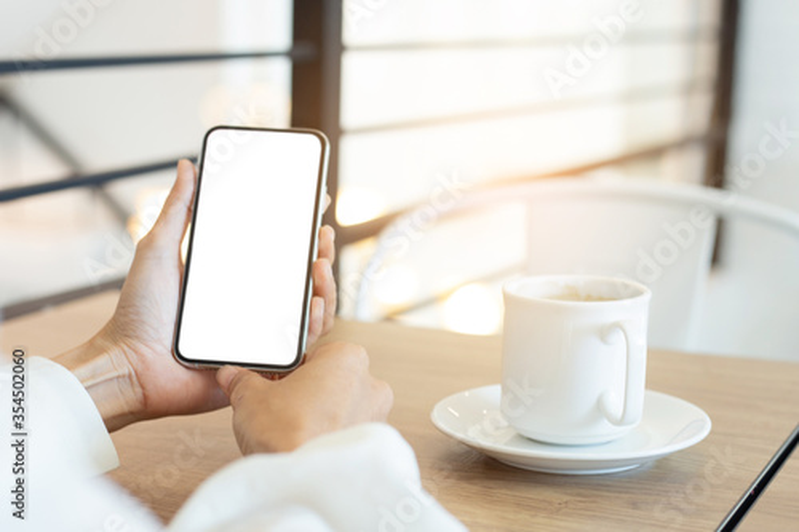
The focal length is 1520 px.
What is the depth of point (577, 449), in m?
0.81
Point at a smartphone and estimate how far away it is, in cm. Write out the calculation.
Location: (253, 248)
Opposite edges: (234, 363), (272, 130)
Apparent size = sqrt((272 - 234)**2 + (363 - 130)**2) = 236 px
Actual size ~ 13.9 cm
Depth = focal length * actual size / apparent size = 1520 * 13.9 / 236 = 89.5 cm
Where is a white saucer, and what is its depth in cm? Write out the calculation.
Location: (571, 459)
Opposite edges: (437, 427), (702, 436)
Apparent size = sqrt((702 - 437)**2 + (436 - 427)**2) = 265 px
Actual size ~ 14.5 cm
Depth = focal length * actual size / apparent size = 1520 * 14.5 / 265 = 83.2 cm
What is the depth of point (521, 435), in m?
0.83
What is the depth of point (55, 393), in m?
0.79
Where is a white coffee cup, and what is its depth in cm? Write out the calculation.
Location: (574, 357)
Opposite edges: (568, 443), (580, 275)
Apparent size = sqrt((580 - 568)**2 + (443 - 275)**2) = 168 px
Actual size ~ 8.9 cm
Depth = focal length * actual size / apparent size = 1520 * 8.9 / 168 = 80.5 cm
